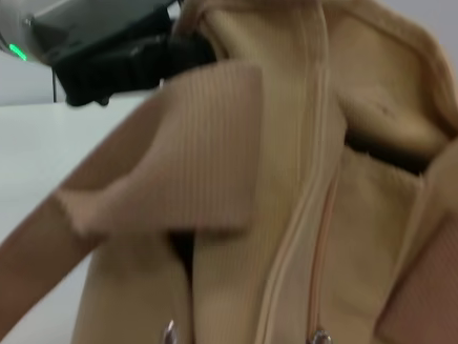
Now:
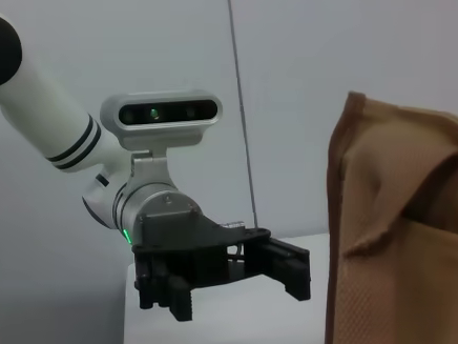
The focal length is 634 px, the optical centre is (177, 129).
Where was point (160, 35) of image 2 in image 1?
out of view
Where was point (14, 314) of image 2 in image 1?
out of view
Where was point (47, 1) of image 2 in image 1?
out of view
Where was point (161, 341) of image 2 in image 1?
out of view
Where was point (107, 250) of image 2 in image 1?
out of view
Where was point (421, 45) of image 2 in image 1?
out of view
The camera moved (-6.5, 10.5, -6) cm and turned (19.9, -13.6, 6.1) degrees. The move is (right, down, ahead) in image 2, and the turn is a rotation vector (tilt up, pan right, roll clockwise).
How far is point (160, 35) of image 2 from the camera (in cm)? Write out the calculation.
Match in image 1: out of view, so can't triangulate
Depth ≈ 87.8 cm
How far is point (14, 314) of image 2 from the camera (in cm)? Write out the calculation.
Match in image 1: out of view, so can't triangulate
Depth ≈ 87.9 cm
